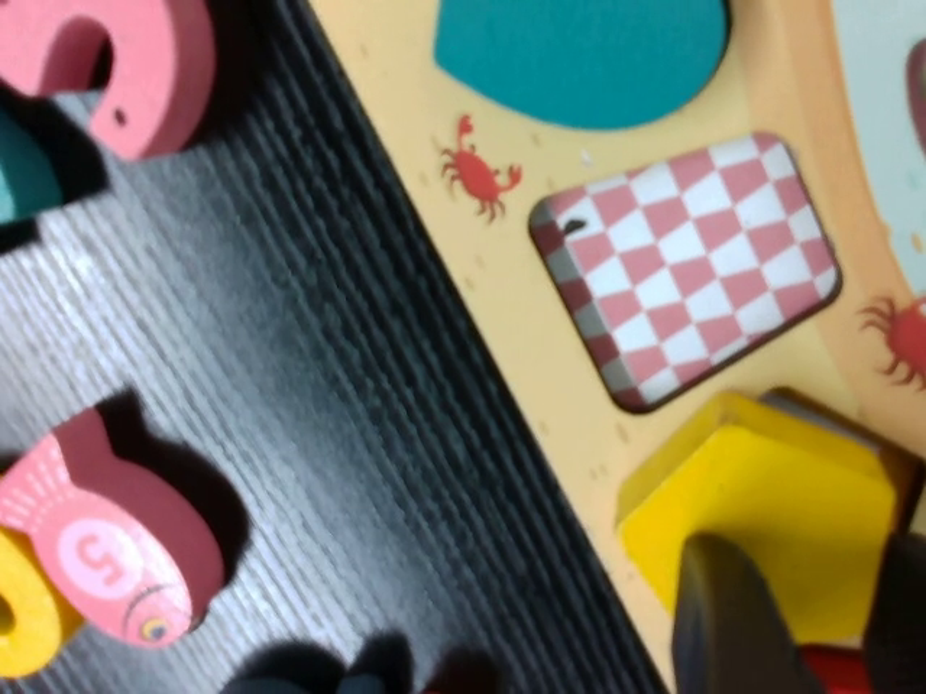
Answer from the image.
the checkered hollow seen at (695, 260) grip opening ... 3 centimetres
